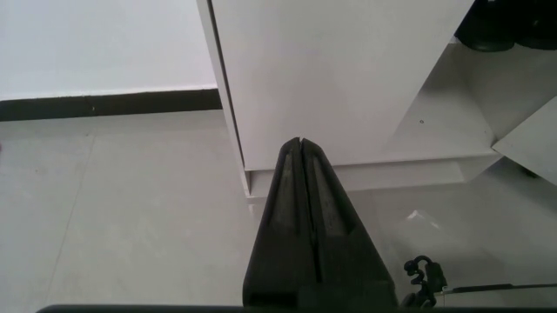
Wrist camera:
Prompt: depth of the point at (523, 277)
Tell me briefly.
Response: Approximately 20.2in.

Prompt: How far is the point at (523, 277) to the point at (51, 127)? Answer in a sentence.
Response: It's about 39.9in.

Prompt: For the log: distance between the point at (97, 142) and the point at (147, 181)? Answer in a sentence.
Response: It's about 6.4in.

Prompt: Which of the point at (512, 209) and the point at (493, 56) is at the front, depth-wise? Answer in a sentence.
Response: The point at (493, 56) is in front.

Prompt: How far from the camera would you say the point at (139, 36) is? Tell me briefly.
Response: Roughly 20.3in from the viewpoint.

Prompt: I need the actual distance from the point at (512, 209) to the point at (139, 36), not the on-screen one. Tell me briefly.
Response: Around 31.5in, point to point.

